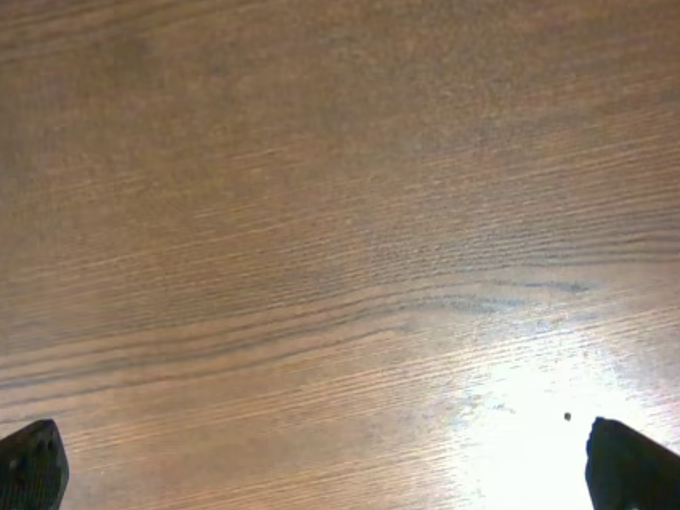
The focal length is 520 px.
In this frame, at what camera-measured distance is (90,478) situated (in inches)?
10.54

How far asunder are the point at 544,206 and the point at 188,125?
7.10 inches

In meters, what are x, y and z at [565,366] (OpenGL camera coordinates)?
(0.121, -0.060, -0.285)

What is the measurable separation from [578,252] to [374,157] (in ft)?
0.385

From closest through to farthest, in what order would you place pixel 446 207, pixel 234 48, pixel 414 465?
pixel 234 48, pixel 446 207, pixel 414 465

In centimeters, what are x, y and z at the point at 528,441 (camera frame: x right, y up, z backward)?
(10.4, -10.3, -29.0)

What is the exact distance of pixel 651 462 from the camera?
0.079 m

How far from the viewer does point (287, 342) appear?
266 millimetres

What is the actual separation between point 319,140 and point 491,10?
101 millimetres

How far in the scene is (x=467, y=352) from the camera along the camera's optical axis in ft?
0.910

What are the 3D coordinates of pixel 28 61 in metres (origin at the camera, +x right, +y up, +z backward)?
(-0.143, 0.089, -0.231)

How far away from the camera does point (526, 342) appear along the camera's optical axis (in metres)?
0.280

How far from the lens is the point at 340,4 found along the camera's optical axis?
0.242 m

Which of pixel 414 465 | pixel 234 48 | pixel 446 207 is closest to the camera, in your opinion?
pixel 234 48

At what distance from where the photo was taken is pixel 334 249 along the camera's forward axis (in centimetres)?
26.1

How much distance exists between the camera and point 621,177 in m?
0.270

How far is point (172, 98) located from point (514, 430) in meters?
0.247

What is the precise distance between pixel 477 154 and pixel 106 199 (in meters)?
0.182

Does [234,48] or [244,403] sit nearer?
[234,48]

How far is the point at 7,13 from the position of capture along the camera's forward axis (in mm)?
227

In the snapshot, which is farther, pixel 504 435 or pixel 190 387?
pixel 504 435

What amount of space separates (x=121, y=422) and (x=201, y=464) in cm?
4.8

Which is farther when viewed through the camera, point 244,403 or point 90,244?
point 244,403
